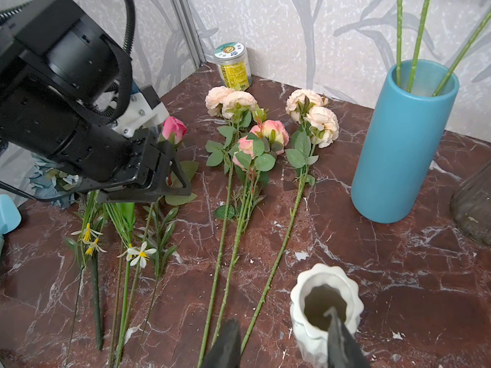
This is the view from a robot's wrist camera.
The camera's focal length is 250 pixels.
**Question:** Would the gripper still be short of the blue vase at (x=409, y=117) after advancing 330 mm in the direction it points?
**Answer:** no

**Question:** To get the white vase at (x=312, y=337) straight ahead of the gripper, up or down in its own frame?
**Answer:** down

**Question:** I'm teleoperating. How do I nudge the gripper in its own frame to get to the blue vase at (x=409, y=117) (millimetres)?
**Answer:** right by 133 mm, up by 27 mm, forward by 208 mm

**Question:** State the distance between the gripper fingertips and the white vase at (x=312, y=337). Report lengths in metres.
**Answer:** around 0.10 m

